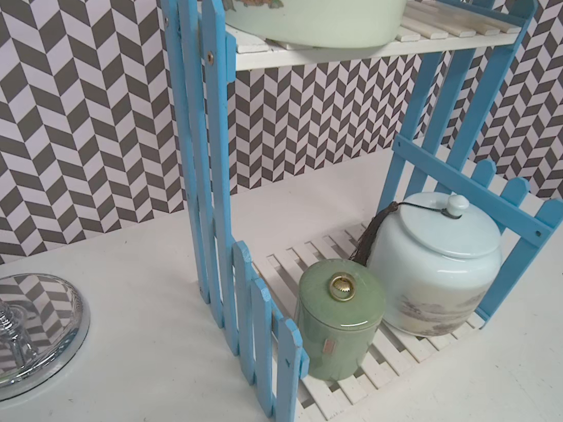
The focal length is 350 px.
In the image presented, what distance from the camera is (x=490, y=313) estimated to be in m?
0.41

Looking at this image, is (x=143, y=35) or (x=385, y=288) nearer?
(x=385, y=288)

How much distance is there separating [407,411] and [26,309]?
0.41m

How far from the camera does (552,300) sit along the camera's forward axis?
1.569 ft

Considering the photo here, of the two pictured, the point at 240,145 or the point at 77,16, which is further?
the point at 240,145

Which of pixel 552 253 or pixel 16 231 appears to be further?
pixel 552 253

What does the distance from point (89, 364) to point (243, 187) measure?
0.36m

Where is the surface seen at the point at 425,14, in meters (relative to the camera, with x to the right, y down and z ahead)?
(0.124, -0.157, 0.334)

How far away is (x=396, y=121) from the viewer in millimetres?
782

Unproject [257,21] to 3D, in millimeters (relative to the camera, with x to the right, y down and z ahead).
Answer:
(-14, -98, 212)

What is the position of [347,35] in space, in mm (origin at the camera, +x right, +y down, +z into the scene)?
(37, -92, 216)

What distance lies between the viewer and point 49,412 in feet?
0.95

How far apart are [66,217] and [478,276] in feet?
1.61

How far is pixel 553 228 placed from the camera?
0.35 meters

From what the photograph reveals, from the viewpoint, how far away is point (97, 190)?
465mm

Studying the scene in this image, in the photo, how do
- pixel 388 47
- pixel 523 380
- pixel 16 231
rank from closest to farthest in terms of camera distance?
pixel 388 47
pixel 523 380
pixel 16 231

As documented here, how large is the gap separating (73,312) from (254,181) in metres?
0.36

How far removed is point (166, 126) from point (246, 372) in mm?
327

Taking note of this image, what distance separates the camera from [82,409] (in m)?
0.30

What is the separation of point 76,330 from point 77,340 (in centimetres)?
1.0

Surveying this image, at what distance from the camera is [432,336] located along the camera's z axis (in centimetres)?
38.1

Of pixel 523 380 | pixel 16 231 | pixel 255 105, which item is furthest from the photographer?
pixel 255 105

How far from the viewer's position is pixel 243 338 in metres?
0.30
